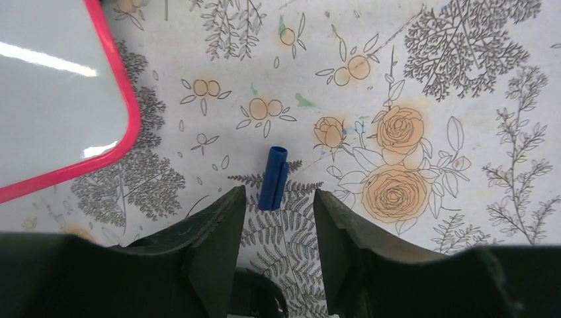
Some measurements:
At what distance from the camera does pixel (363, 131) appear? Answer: Looking through the camera, pixel (363, 131) is about 6.5 inches away.
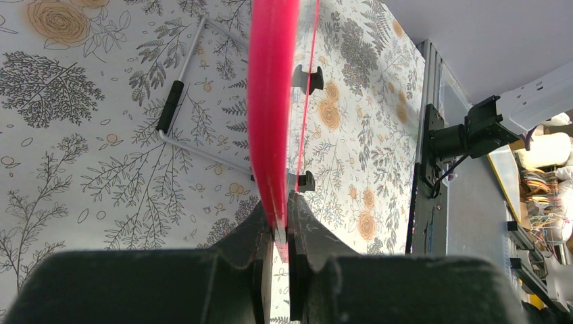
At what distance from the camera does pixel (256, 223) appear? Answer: Looking through the camera, pixel (256, 223) is about 3.8 inches away.
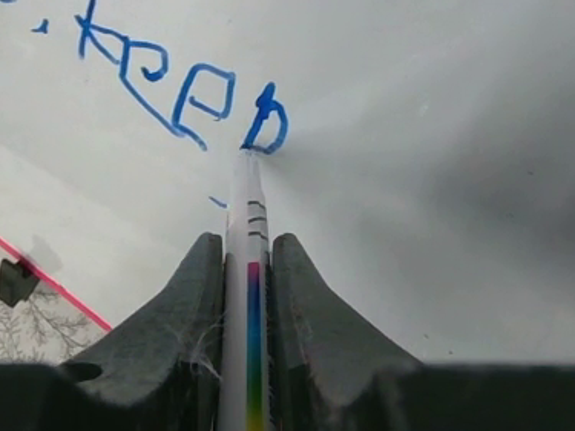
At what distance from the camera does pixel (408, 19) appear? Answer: Looking through the camera, pixel (408, 19) is about 5.7 inches away.
